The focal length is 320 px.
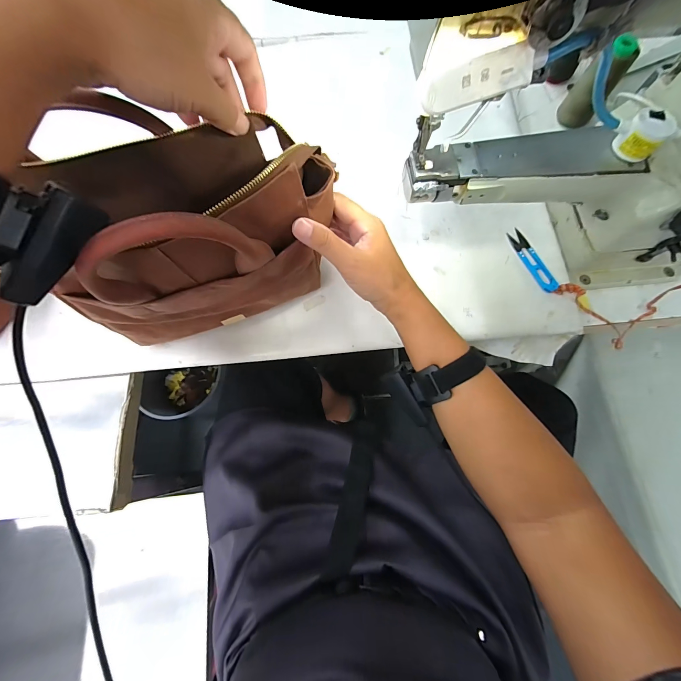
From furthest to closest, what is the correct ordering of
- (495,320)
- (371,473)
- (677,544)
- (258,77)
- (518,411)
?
(677,544) → (371,473) → (495,320) → (518,411) → (258,77)

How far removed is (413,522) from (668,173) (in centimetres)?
48.6

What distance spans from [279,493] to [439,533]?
0.752 feet

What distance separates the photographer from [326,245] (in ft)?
0.95

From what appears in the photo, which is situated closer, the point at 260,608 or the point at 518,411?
the point at 518,411

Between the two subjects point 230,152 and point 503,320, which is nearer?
point 230,152

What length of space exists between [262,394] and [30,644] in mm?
587

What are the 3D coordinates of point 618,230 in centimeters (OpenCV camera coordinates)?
(32.0, -12.7, 36.7)

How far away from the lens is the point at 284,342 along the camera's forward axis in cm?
41.1

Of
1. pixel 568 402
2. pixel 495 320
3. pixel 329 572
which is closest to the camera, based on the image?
pixel 329 572

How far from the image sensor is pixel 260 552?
1.387 ft

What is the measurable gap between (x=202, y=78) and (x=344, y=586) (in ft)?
1.59

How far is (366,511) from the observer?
0.43m

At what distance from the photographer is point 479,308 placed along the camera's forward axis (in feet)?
1.39

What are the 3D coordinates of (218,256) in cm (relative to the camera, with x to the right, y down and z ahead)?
(-10.2, -7.0, 26.8)

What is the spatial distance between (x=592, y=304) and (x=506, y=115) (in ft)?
1.09

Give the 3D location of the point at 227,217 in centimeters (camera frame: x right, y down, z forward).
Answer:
(-8.4, -9.1, 23.6)

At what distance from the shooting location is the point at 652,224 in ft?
1.15

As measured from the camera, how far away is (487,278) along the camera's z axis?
0.44 m

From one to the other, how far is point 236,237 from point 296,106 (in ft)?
1.37

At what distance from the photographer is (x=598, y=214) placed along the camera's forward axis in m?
0.37

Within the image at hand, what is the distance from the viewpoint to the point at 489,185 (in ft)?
1.07
